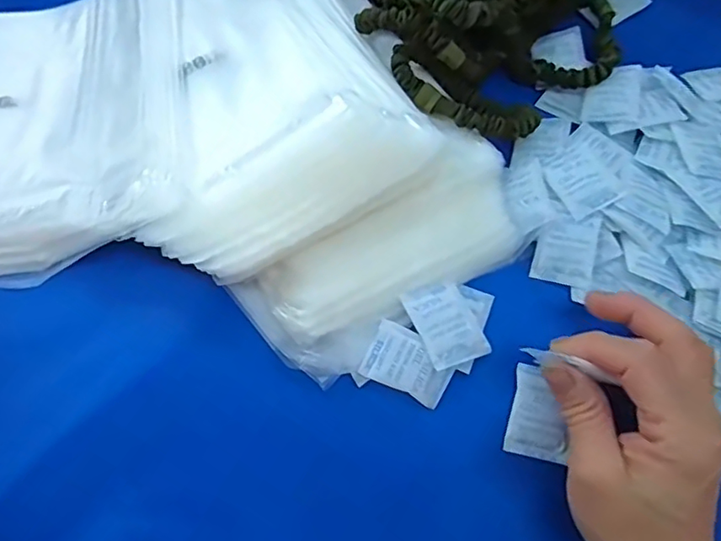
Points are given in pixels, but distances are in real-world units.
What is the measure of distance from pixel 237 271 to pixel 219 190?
4.9 cm

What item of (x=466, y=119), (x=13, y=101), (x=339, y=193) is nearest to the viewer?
(x=339, y=193)

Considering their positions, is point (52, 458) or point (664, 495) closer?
point (664, 495)

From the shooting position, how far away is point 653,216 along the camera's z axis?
315mm

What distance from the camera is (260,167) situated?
308 millimetres

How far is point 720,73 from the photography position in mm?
379

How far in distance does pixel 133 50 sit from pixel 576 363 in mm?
326

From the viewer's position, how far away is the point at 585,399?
0.836 feet

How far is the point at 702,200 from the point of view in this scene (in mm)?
317

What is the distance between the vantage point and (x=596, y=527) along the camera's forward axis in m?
0.239

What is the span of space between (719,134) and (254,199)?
0.284m

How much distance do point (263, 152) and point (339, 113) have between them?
0.047 meters

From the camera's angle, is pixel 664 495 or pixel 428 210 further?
pixel 428 210

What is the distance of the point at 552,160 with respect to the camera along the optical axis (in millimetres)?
339

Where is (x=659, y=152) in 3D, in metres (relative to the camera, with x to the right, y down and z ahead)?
(0.179, -0.071, 0.338)

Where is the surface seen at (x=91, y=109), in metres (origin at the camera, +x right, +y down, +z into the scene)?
(-0.170, -0.102, 0.358)

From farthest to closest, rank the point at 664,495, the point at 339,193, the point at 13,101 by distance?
the point at 13,101, the point at 339,193, the point at 664,495

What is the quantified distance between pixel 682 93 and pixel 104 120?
0.363 meters

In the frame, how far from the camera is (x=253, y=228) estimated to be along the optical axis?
0.984ft

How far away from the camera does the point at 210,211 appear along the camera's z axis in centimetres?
30.6

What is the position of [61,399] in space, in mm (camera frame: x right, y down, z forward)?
(-168, 72, 319)

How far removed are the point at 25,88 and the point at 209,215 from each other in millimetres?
184

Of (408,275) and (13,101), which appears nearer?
(408,275)
